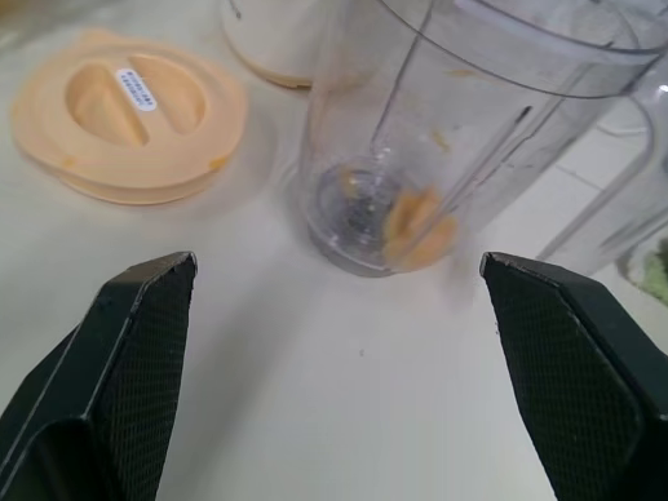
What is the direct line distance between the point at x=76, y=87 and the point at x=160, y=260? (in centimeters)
23.7cm
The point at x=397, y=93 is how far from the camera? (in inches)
7.2in
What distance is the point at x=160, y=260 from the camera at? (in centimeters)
9.0cm
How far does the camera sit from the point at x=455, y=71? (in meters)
0.163m
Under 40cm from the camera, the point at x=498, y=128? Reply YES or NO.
YES
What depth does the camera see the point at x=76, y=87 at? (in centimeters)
27.5cm
